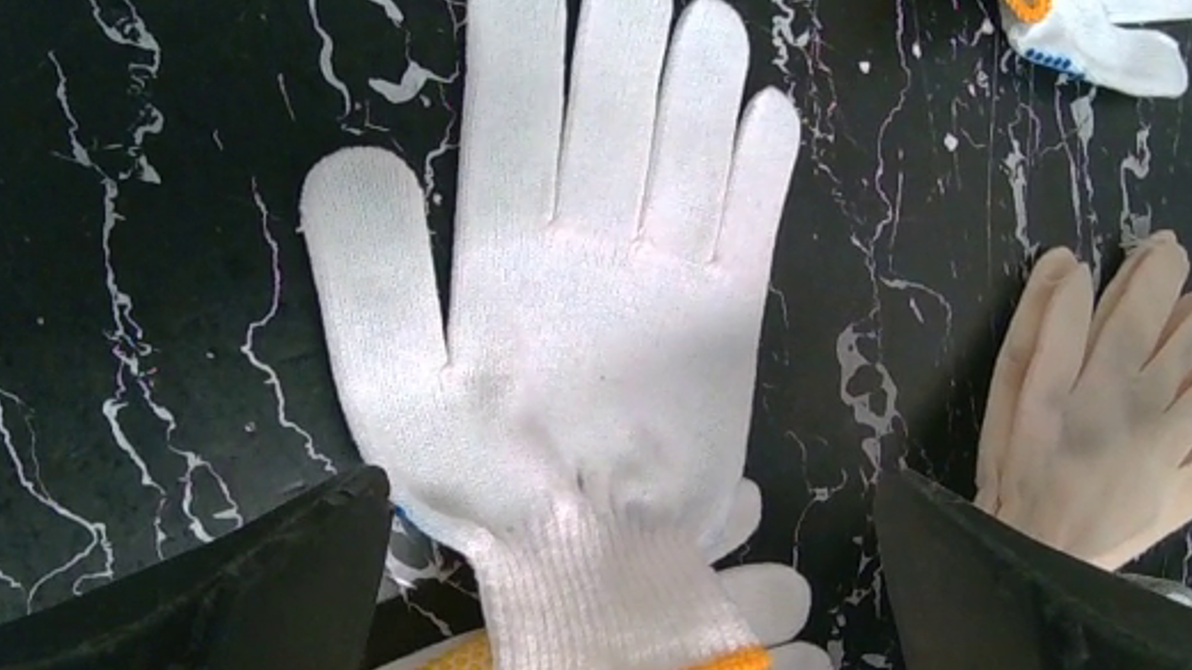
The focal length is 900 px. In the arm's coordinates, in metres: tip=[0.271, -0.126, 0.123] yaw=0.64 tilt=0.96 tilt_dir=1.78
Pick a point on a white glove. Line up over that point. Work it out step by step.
White glove: at (558, 437)
Going straight down, the gripper lands at: (436, 434)
Error right in the picture: about 0.037 m
Error up in the picture: about -0.002 m
Picture right, in the arm's axes = (cos(yaw), sin(yaw)) = (cos(0.64), sin(0.64)) = (0.802, 0.597)
Picture up, in the arm's axes = (-sin(yaw), cos(yaw)) = (-0.597, 0.802)
Move = error right * picture right + error up * picture up = 0.037 * (0.802, 0.597) + (-0.002) * (-0.597, 0.802) = (0.031, 0.020) m
New position = tip + move = (0.271, -0.126) + (0.031, 0.020) = (0.302, -0.106) m
Length of the move = sqrt(0.031^2 + 0.020^2) = 0.037 m
Lined up to begin with (within 0.02 m)? 0.037 >= 0.02, so no
